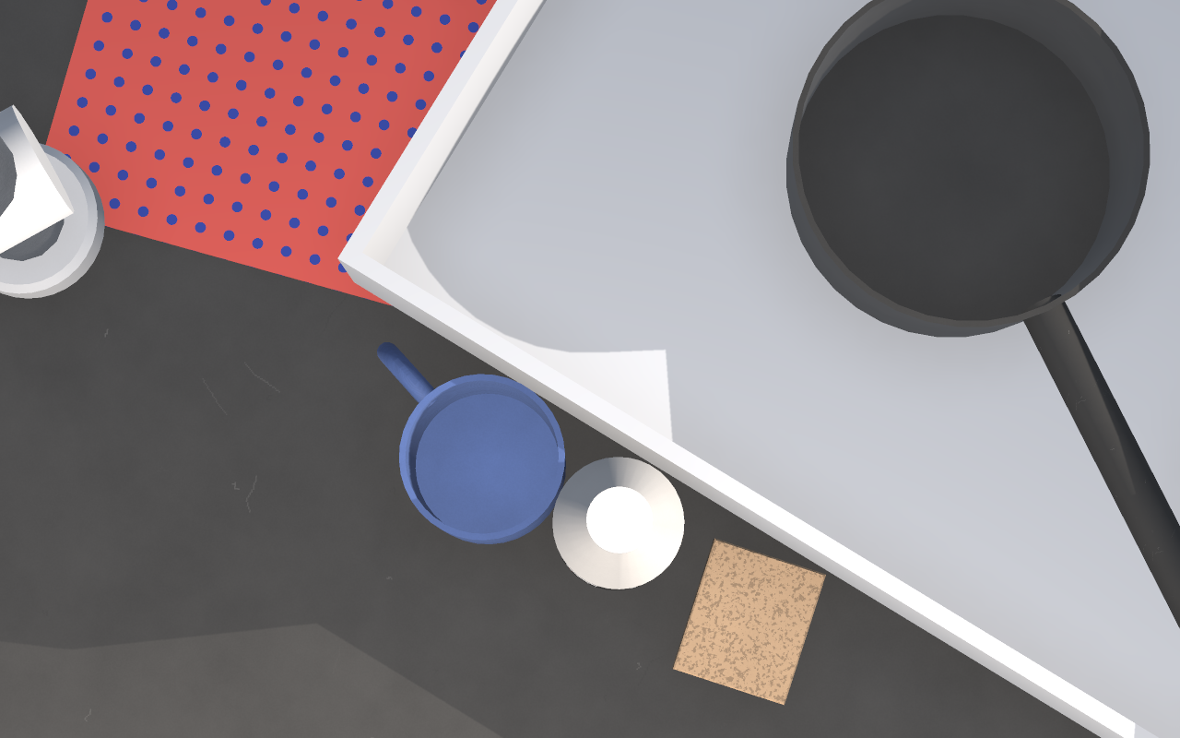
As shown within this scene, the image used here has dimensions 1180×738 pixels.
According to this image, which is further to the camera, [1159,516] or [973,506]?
[973,506]

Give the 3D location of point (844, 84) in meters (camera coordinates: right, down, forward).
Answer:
(0.128, -0.142, 1.770)

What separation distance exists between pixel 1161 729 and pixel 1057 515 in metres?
0.117

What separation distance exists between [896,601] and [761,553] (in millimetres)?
105

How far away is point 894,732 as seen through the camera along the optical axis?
5.762 feet

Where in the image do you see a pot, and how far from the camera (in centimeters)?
(984, 195), 176.6 centimeters

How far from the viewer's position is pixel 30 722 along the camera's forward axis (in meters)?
1.756

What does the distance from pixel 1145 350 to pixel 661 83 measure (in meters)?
0.276

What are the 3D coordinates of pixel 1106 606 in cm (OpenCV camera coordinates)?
(25.7, 11.8, 175.6)

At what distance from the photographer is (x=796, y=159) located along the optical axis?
1.675 m

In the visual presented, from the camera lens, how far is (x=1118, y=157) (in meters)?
1.742

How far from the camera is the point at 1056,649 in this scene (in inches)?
69.08

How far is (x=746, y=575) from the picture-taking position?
68.45 inches

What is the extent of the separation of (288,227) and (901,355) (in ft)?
1.028

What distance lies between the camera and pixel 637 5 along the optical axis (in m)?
1.776

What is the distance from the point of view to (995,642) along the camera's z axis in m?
1.638

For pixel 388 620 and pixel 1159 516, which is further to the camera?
pixel 388 620

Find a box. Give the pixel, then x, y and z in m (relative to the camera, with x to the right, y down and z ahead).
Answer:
(749,621), at (0.078, 0.124, 1.737)

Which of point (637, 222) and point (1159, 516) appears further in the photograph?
point (637, 222)
